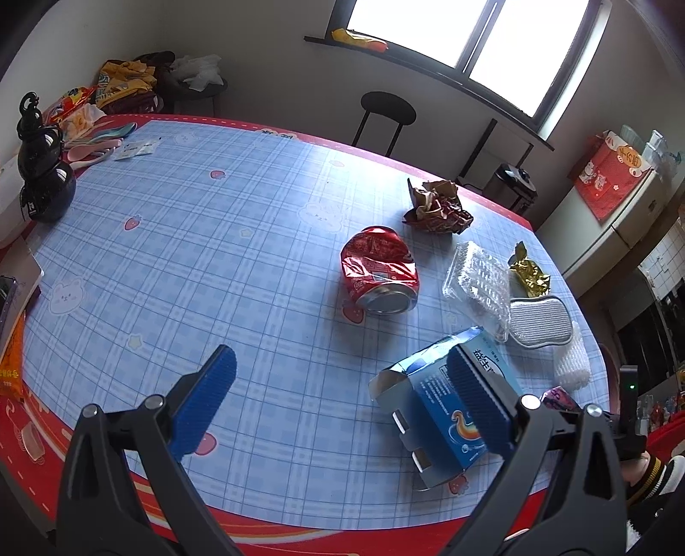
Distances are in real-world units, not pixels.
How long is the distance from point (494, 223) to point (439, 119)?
0.929 m

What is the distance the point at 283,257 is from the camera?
0.309 meters

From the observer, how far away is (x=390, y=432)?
21.9 centimetres

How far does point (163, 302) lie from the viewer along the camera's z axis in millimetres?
231

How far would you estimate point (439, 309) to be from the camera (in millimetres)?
327

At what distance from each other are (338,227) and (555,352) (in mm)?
416

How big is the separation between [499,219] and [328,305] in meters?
0.500

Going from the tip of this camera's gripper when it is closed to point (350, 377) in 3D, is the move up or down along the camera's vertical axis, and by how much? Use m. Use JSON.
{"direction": "down", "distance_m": 0.065}

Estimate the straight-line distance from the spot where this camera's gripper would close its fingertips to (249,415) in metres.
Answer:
0.137

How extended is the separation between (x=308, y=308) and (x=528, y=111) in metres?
1.857

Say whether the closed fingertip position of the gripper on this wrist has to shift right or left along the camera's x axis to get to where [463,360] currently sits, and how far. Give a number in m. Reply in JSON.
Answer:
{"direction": "right", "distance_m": 0.047}

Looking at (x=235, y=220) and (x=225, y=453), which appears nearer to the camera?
(x=225, y=453)

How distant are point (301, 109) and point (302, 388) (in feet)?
4.110

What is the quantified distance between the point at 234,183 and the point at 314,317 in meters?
0.251

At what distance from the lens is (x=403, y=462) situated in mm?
202

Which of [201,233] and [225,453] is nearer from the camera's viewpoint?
[225,453]

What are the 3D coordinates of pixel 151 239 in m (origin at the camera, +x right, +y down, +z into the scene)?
(-0.243, -0.045, 0.268)

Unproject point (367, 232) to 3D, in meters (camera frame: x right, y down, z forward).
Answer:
(0.028, -0.049, 0.299)

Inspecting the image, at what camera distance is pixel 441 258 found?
0.390 meters

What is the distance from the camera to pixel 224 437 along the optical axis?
17.8cm

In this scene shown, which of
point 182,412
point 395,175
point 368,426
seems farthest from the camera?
point 395,175

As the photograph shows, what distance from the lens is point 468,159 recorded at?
4.304 feet

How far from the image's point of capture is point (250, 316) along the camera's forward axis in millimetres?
254

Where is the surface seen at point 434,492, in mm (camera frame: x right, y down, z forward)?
(91, 218, 184)

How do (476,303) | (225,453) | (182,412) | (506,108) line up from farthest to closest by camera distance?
(506,108) → (476,303) → (225,453) → (182,412)

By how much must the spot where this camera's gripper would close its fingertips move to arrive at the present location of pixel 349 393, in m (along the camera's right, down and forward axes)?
(0.007, 0.078, 0.104)

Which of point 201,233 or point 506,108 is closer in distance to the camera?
point 201,233
